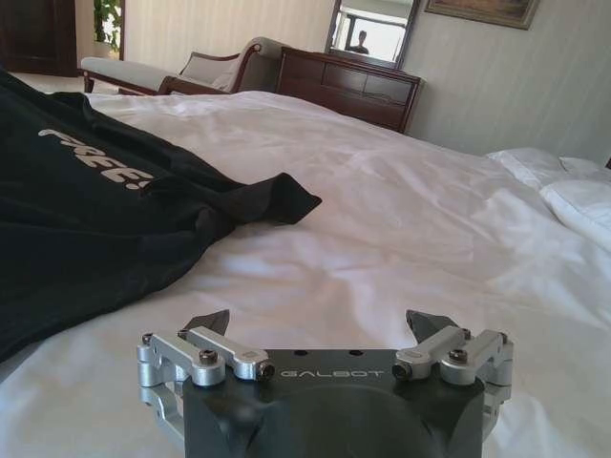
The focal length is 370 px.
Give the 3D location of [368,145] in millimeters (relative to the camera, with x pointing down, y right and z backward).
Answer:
(-234, 183, -1008)

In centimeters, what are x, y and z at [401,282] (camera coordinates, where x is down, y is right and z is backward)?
(5.0, 9.8, -36.5)

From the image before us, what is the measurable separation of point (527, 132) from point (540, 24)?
79.5 centimetres

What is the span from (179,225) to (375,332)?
20.6 centimetres

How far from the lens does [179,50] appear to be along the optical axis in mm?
3950

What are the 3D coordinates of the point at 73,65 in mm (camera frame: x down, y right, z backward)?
(-2060, -2802, -4566)

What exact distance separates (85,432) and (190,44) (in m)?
4.364

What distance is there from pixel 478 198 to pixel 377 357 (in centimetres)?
71.4

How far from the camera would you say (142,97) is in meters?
1.041

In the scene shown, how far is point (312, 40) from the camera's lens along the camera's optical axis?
135.25 inches

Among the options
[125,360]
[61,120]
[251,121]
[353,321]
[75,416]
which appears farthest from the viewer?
[251,121]

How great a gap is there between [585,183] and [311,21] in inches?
124.80

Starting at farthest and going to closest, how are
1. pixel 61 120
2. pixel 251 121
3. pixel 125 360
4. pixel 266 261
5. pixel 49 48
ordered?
pixel 49 48
pixel 251 121
pixel 61 120
pixel 266 261
pixel 125 360

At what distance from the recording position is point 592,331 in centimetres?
34.6

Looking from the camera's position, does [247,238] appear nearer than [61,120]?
Yes

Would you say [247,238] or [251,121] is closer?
[247,238]

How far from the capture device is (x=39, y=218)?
1.068 ft

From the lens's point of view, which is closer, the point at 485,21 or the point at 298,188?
the point at 298,188

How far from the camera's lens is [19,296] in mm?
251

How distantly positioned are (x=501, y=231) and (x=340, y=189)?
0.908 feet

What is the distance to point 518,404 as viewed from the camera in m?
0.245

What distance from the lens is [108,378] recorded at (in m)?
0.215

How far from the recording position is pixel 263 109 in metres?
1.175
